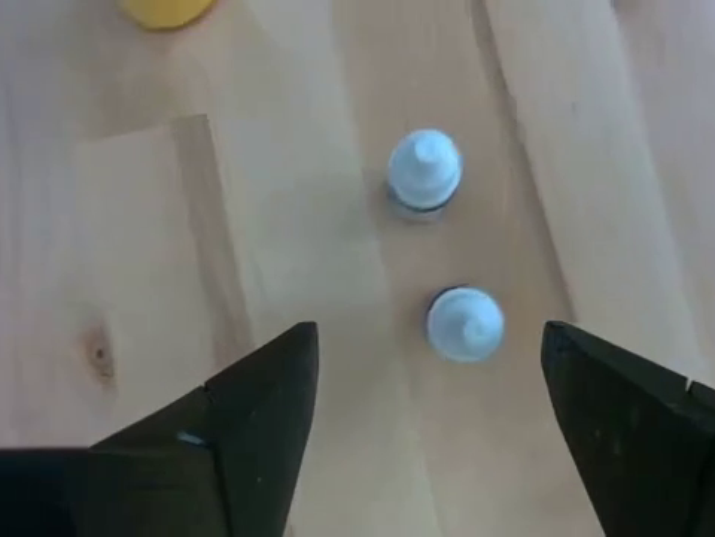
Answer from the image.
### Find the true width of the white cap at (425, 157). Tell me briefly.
The white cap at (425, 157): about 0.017 metres.

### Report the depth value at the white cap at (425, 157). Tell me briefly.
0.107 metres or so.

